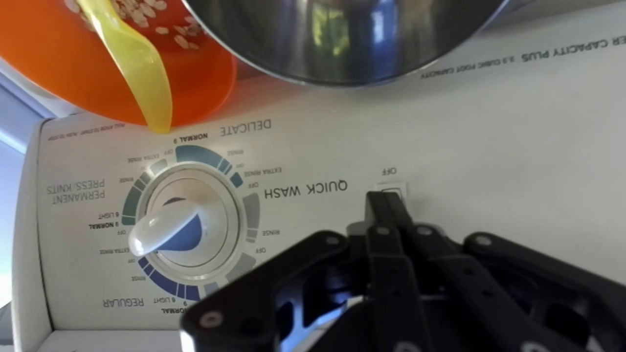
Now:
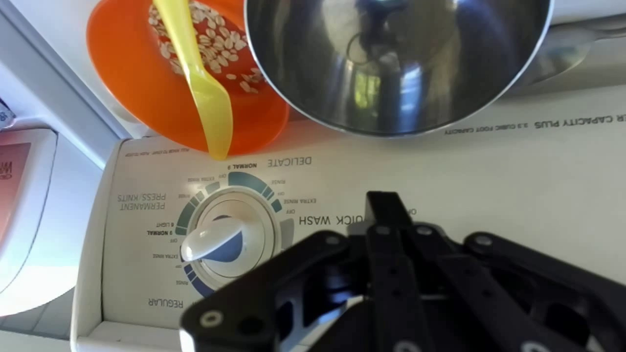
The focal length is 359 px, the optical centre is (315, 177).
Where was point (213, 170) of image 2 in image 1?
[157, 146]
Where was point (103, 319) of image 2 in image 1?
[54, 328]
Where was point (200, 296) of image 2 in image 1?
[163, 291]
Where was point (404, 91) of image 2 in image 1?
[375, 27]
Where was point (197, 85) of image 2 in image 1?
[116, 44]
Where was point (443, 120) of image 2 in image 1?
[425, 57]
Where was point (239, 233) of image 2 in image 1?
[196, 217]
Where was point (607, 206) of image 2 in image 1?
[604, 143]
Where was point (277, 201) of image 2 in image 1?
[236, 175]
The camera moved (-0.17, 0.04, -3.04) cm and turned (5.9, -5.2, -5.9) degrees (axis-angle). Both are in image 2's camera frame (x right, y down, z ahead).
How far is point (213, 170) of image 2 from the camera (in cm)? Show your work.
In image 1: (157, 146)
Lens distortion: small
With the camera's turn undone = (157, 146) rotated by (-5.9, 5.2, 5.9) degrees = (197, 170)
Parallax in x = 197 − 213 = -16 px
Pixels from centre = 197 − 315 = -118 px
Depth = (focal length × move right − pixels from centre × move ahead) ÷ parallax = (359 × (-0.17) − (-118) × (-3.04)) ÷ (-16) = (-61.03 − 358.72) ÷ (-16) = -419.75 ÷ (-16) = 26.2 cm
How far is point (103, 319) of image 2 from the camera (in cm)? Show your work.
In image 1: (54, 328)
Lens distortion: small
With the camera's turn undone = (54, 328) rotated by (-5.9, 5.2, 5.9) degrees = (75, 336)
Parallax in x = 75 − 103 = -28 px
Pixels from centre = 75 − 315 = -240 px
Depth = (focal length × move right − pixels from centre × move ahead) ÷ parallax = (359 × (-0.17) − (-240) × (-3.04)) ÷ (-28) = (-61.03 − 729.6) ÷ (-28) = -790.63 ÷ (-28) = 28.2 cm
